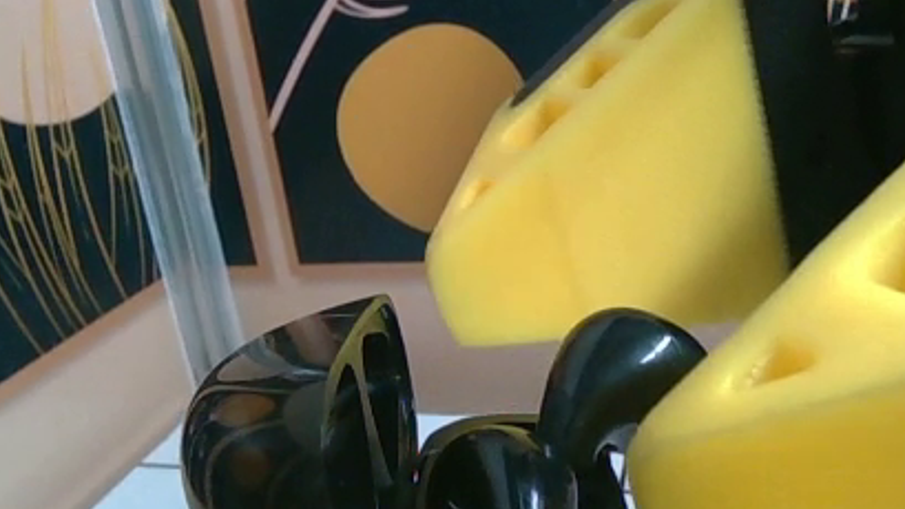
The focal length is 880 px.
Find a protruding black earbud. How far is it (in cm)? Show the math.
Pixel: (625, 357)
Opposite edges: (546, 450), (659, 319)
Span in pixels = sqrt((659 - 546)**2 + (450 - 319)**2) = 173 px
Real span ~ 1.7 cm
Depth = focal length * real span / span in pixels = 880 * 1.7 / 173 = 8.6 cm
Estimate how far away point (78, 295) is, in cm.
70.3
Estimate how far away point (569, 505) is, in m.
0.07
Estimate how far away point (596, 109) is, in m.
0.12
